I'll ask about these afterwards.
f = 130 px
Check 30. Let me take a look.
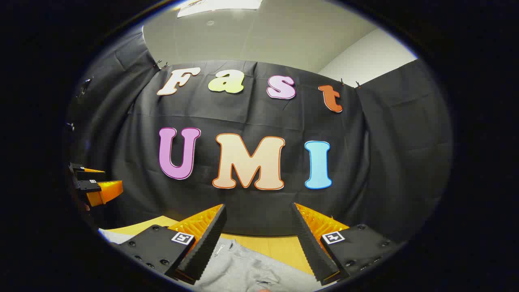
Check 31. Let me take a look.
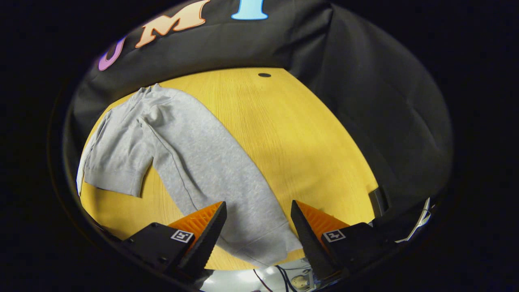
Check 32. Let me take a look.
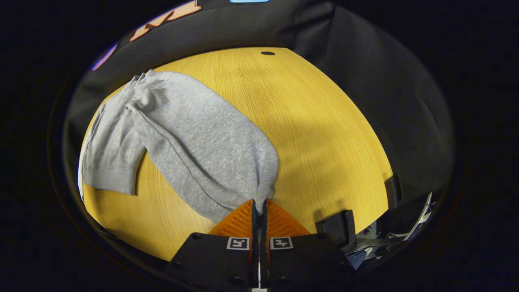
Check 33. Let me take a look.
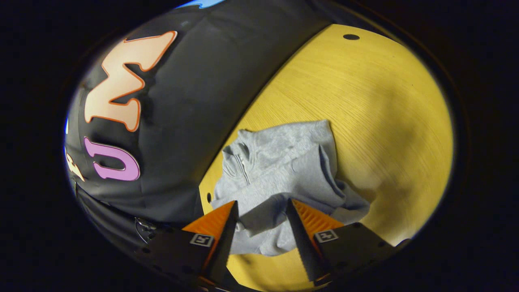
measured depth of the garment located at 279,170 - 19.6 cm.
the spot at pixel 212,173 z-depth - 45.3 cm.
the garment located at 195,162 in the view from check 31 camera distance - 17.7 cm.
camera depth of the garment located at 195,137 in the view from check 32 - 15.5 cm.
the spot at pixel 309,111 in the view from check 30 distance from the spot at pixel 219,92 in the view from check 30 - 60.4 cm.
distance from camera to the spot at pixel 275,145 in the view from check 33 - 22.8 cm.
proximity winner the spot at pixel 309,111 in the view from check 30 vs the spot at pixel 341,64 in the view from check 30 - The spot at pixel 309,111 in the view from check 30.
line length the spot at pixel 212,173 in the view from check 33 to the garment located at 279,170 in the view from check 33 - 33.6 cm.
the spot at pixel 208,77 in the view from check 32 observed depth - 23.5 cm.
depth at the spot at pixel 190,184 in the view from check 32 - 12.8 cm.
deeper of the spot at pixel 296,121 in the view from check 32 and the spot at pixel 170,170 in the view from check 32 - The spot at pixel 296,121 in the view from check 32.
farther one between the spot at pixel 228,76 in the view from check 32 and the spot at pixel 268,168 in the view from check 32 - The spot at pixel 228,76 in the view from check 32.
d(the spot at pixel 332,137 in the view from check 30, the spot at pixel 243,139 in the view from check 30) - 57.8 cm.
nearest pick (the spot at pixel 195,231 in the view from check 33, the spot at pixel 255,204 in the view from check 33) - The spot at pixel 195,231 in the view from check 33.
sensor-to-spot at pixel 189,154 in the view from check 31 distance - 18.1 cm.
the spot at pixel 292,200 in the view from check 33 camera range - 13.2 cm.
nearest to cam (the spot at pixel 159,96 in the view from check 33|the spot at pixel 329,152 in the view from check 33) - The spot at pixel 329,152 in the view from check 33.
